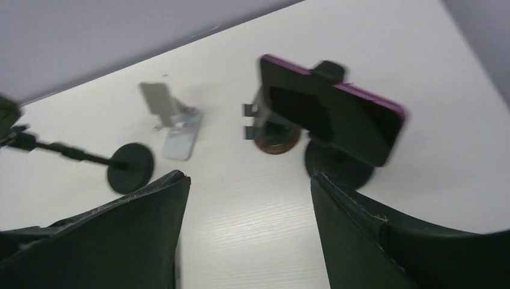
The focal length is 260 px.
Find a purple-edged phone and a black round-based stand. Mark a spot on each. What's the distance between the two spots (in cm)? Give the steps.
Purple-edged phone: pixel (349, 117), depth ≈ 21.8 cm
Black round-based stand: pixel (326, 159), depth ≈ 41.7 cm
Offset across the image ≈ 6.1 cm
Depth offset = 41.7 - 21.8 = 19.9 cm
Total distance = √(offset across the image² + depth offset²) = √(6.1² + 19.9²) = 20.8 cm
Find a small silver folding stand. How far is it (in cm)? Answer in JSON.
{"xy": [156, 96], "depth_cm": 45.2}
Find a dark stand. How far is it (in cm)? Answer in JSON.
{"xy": [130, 164], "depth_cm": 52.9}
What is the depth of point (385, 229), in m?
0.07
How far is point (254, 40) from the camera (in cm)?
56.5
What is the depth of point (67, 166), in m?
0.61
